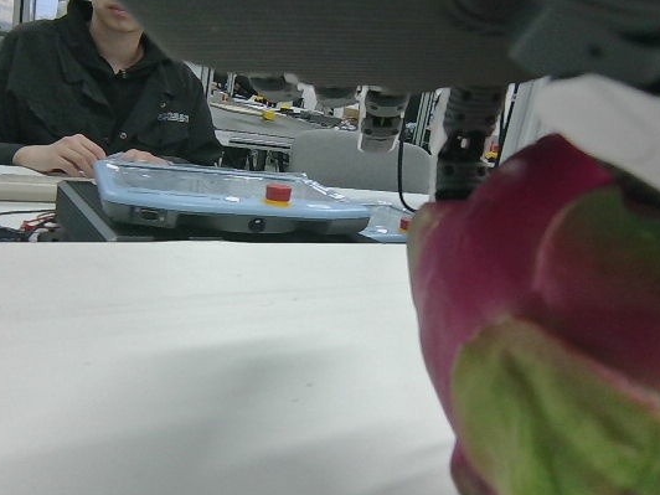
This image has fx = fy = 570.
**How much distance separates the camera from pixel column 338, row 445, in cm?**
25.5

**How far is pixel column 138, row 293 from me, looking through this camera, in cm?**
37.2

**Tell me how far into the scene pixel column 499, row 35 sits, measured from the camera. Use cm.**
8.7

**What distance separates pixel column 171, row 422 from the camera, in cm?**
25.0

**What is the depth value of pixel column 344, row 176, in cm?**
147.4

